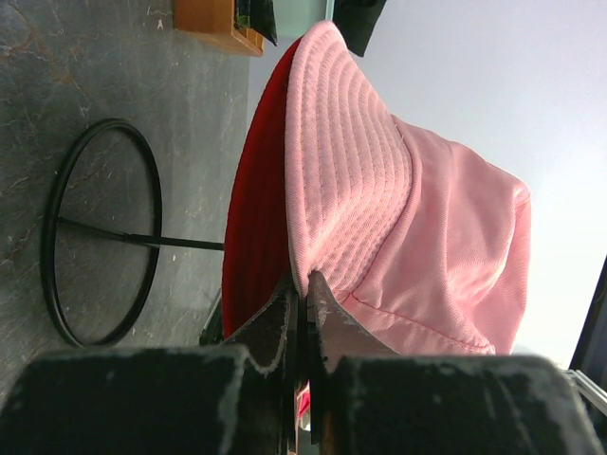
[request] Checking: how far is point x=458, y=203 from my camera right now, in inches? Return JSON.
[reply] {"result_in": 9.6}
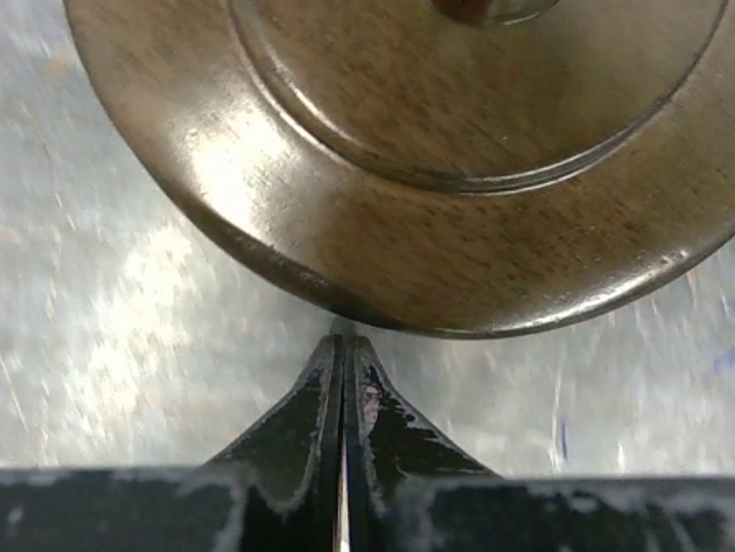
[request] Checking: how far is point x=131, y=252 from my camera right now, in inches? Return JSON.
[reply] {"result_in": 5.7}
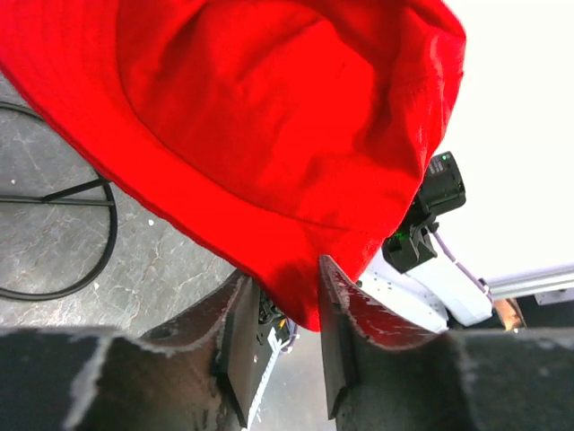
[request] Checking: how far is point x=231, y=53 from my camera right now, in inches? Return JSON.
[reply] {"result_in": 6.0}
